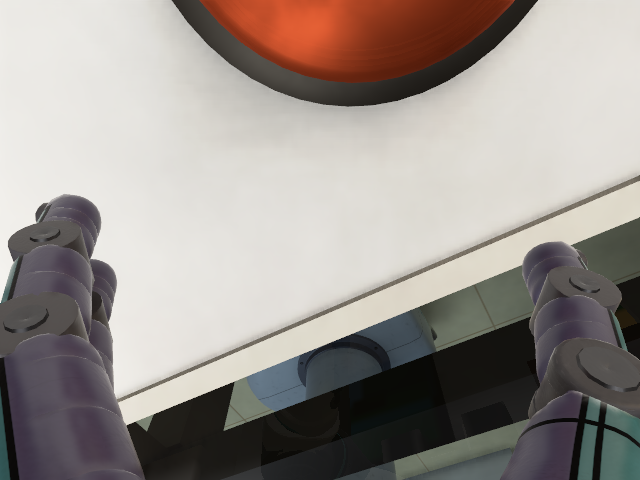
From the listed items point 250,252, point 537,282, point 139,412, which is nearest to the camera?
point 537,282

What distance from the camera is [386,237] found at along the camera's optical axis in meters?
0.172

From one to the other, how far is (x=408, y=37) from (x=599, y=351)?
85mm

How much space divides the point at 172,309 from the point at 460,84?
144 mm

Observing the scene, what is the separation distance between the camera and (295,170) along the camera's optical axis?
6.23 inches

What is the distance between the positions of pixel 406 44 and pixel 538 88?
0.056 meters

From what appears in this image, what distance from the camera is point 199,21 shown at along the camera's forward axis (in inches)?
5.02

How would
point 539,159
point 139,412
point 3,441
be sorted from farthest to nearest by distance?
1. point 139,412
2. point 539,159
3. point 3,441

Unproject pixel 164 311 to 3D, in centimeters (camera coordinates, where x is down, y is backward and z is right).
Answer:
(3.1, -19.3, -6.7)

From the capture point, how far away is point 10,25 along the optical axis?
0.136 m

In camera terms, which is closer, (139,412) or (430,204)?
(430,204)

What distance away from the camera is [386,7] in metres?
0.109

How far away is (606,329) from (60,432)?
7.5 centimetres

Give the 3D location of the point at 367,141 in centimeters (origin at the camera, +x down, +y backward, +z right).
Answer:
(-3.4, -15.3, 1.6)

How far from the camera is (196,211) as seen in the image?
16.7 centimetres

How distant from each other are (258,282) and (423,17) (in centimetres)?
11.5

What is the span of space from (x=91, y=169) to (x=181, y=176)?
0.105ft

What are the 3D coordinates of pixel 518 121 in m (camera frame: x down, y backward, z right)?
(-0.040, -0.148, 0.066)

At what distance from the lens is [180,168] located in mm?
159

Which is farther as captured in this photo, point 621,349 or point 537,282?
point 537,282

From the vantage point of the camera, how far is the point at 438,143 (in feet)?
0.500

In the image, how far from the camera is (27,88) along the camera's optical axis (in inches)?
5.72
